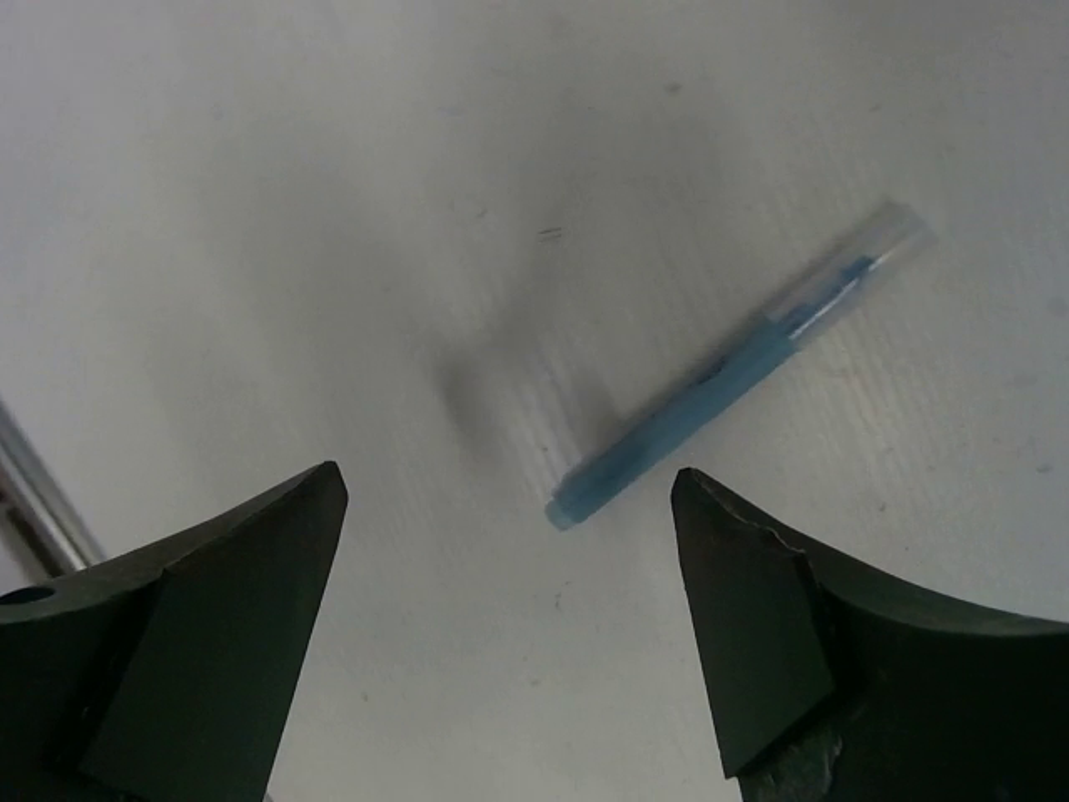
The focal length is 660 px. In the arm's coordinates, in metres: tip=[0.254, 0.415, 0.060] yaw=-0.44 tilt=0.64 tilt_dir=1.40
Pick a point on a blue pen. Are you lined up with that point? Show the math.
Blue pen: pixel (892, 233)
Where the gripper would land if it went straight down: (539, 433)
Offset right in the image ≈ 0.084 m
Offset up in the image ≈ 0.056 m
Image right, in the arm's axes = (cos(yaw), sin(yaw)) = (cos(-0.44), sin(-0.44)) = (0.905, -0.426)
Image up, in the arm's axes = (-sin(yaw), cos(yaw)) = (0.426, 0.905)
Move = offset right × image right + offset up × image up = 0.084 × (0.905, -0.426) + 0.056 × (0.426, 0.905) = (0.100, 0.015) m
Target = tip + move = (0.254, 0.415) + (0.100, 0.015) = (0.354, 0.430) m
Distance to move = √(0.100² + 0.015²) = 0.101 m
Lined up (within 0.02 m)? 0.101 ≥ 0.02, so no
